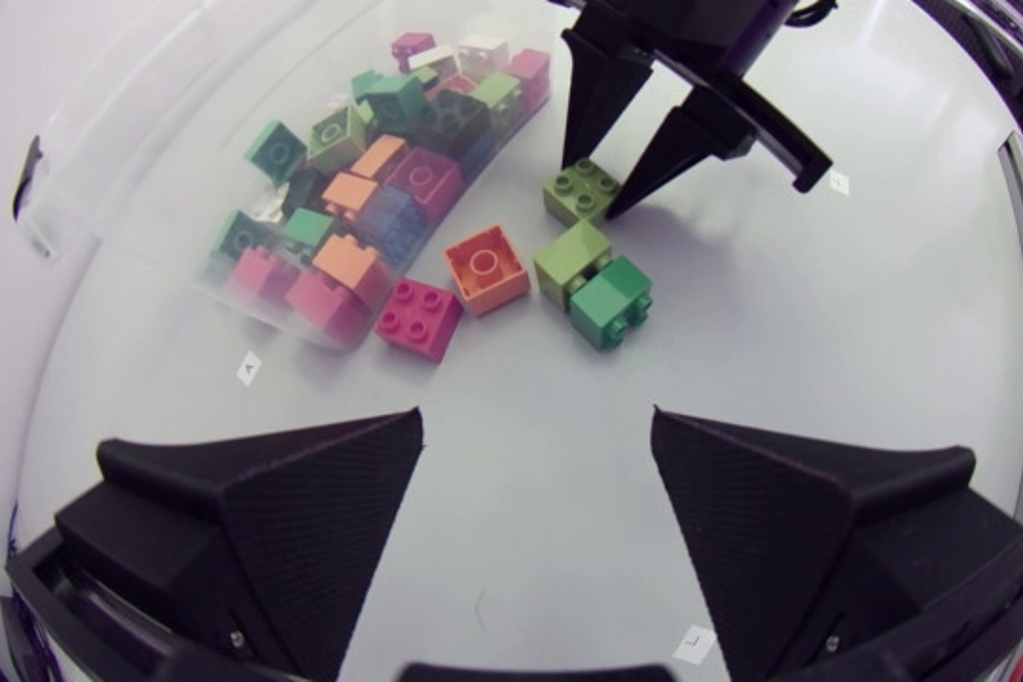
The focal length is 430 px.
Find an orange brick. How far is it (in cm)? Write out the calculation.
Location: (484, 262)
Opposite edges: (472, 238), (503, 304)
Apparent span = √((503 − 472)² + (304 − 238)²) = 73 px
True span ≈ 3.7 cm
Distance from the camera = focal length × true span / apparent span = 430 × 3.7 / 73 = 21.8 cm
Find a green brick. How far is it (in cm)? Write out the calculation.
Location: (576, 256)
Opposite edges: (550, 243), (589, 278)
Apparent span = √((589 − 550)² + (278 − 243)²) = 52 px
True span ≈ 2.4 cm
Distance from the camera = focal length × true span / apparent span = 430 × 2.4 / 52 = 19.8 cm
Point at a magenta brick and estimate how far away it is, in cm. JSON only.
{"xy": [425, 177], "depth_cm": 20.1}
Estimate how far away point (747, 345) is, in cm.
19.4
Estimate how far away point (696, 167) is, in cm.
23.9
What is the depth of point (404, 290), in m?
0.203
